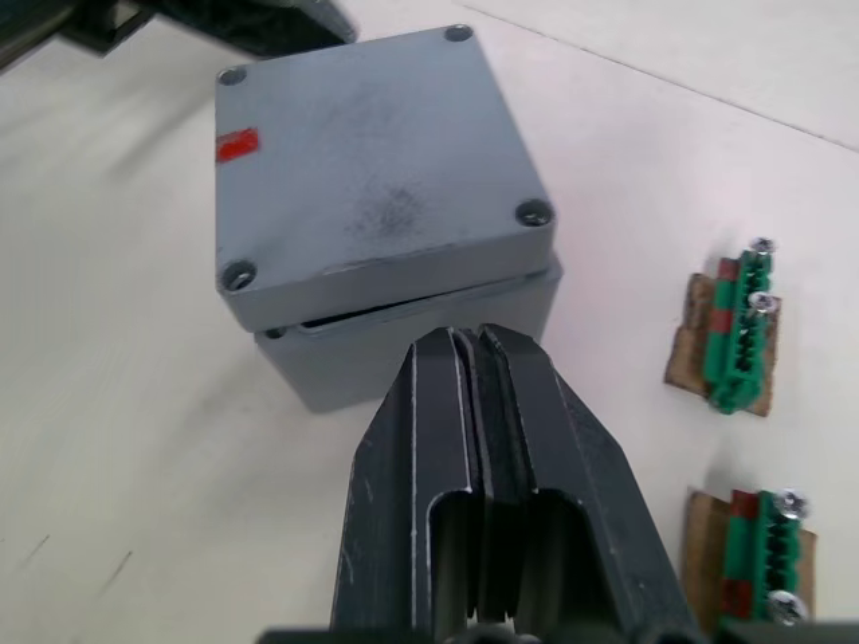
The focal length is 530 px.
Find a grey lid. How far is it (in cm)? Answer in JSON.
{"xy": [376, 175], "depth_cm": 11.3}
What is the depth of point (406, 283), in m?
0.11
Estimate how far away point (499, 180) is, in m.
0.11
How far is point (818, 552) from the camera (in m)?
0.13
